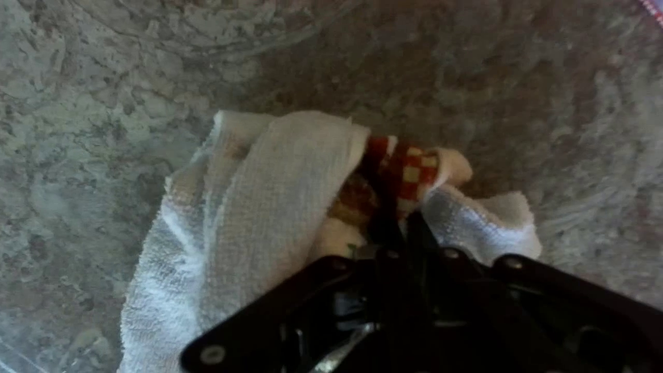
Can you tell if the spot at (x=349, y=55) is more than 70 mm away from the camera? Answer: yes
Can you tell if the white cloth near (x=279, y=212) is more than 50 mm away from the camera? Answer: yes
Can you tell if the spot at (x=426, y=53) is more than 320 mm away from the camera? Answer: no
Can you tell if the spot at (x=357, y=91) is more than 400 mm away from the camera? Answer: no
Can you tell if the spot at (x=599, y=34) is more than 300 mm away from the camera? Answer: no
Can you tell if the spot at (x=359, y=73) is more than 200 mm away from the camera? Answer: no
